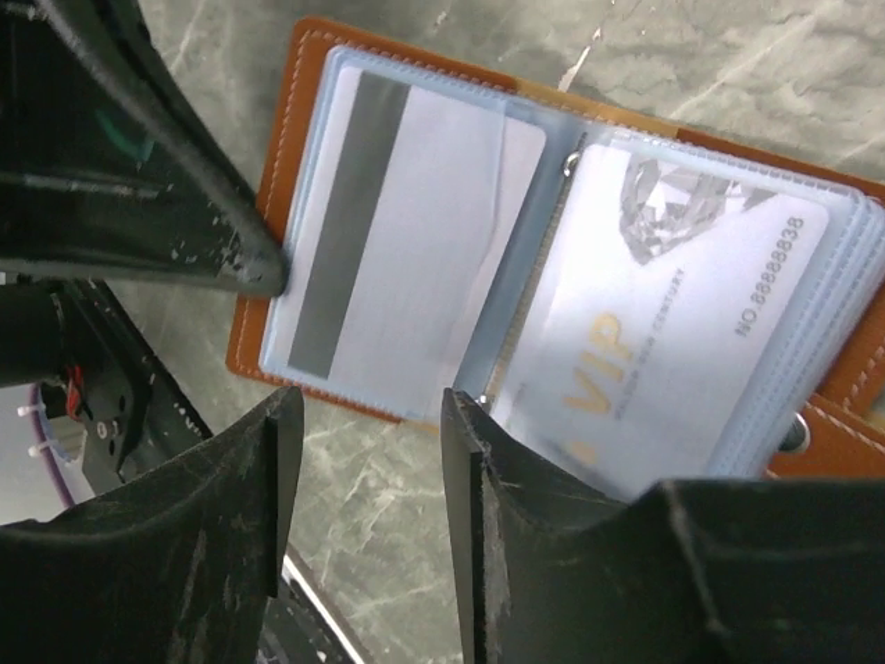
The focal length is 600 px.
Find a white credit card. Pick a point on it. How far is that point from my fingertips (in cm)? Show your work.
Where the fingertips would meet: at (371, 403), depth ≈ 14.9 cm
White credit card: at (684, 246), depth ≈ 12.6 cm
Ahead = object depth − fingertip depth = 12.6 − 14.9 = -2.3 cm
Right of the fingertips ≈ 6.7 cm
Down from the fingertips ≈ -3.6 cm
Distance = √(ahead² + right² + down²) = √((-2.3)² + 6.7² + (-3.6)²) = 7.9 cm
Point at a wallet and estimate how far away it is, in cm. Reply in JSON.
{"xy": [856, 449], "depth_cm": 11.9}
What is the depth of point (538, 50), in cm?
16.1
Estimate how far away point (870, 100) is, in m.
0.117
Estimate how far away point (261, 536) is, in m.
0.107
